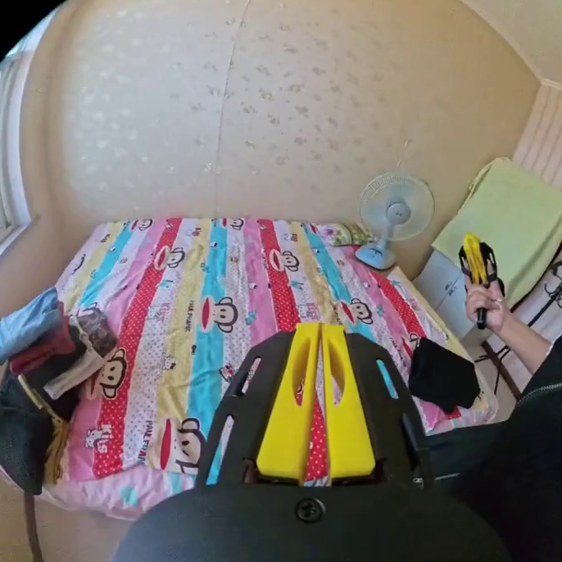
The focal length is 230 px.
The point at 431,180 sits 1.6 m from the camera.
The direct distance between the point at 504,238 and the point at 172,245 works out to 2.5 m.
The point at 505,242 appears at a camera distance of 1.4 m.
Along the camera's viewing axis, the point at 504,238 is 1.4 m out.
The distance between the lens and the point at 239,296 is 1.1 m.
The range from the camera to the point at 172,245 is 1.4 m.
The distance separating the point at 450,300 and the point at 431,180 is roughly 1.1 m.
From the lens, the point at 499,190 is about 1.4 m away.
